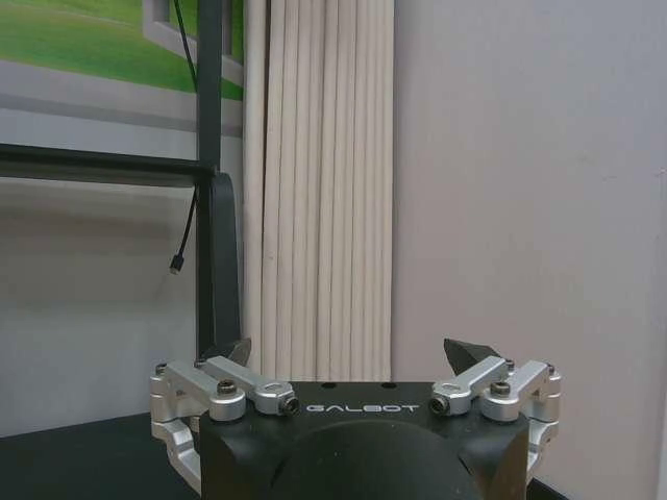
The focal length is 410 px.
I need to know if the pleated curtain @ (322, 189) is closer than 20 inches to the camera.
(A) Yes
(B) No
B
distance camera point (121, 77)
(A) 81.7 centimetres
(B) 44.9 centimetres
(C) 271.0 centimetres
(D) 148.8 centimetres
A
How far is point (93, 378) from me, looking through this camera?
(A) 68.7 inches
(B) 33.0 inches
B
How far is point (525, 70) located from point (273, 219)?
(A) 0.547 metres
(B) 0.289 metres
A
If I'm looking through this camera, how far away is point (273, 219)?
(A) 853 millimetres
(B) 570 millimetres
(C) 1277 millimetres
A
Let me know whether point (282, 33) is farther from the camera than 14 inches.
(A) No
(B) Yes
B
